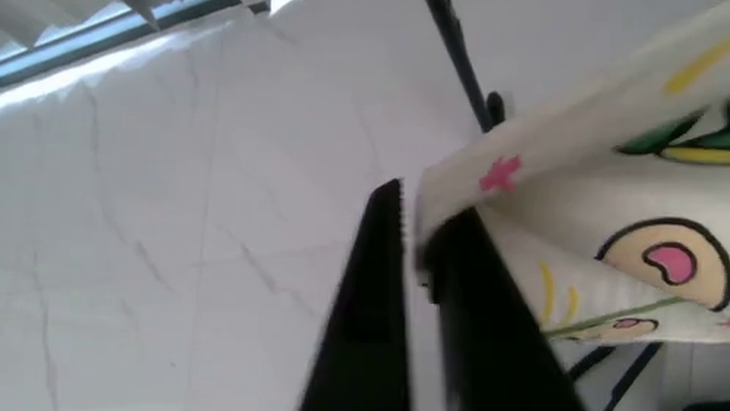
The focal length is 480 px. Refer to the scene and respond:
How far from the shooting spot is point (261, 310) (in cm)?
120.5

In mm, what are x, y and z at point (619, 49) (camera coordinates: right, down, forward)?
(591, -363, 1093)

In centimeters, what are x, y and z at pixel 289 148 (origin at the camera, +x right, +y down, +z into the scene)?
(-21.4, -16.0, 135.9)

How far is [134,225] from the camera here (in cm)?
147.3

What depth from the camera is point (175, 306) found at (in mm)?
1305

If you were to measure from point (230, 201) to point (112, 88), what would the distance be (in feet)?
2.588

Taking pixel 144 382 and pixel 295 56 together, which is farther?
pixel 295 56

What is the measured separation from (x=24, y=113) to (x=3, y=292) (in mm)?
752

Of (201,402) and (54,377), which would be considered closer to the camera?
(201,402)

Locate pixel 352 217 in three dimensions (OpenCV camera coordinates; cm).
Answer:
(-3.0, 3.1, 118.7)

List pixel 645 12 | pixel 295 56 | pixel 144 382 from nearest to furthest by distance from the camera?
pixel 645 12, pixel 144 382, pixel 295 56

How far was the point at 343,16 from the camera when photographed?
4.732 feet

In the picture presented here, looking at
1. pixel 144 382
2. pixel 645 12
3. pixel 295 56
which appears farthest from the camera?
pixel 295 56

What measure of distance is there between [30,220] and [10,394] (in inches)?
22.73

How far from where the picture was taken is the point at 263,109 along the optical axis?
1450mm

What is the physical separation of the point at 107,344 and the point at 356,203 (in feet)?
2.702

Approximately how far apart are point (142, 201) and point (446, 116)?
3.201 ft

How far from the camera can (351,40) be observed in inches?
55.22

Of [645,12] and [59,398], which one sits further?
[59,398]

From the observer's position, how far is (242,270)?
4.153ft

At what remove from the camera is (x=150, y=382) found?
1251 mm

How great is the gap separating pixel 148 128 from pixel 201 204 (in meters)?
0.421

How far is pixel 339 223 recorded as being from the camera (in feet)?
3.972
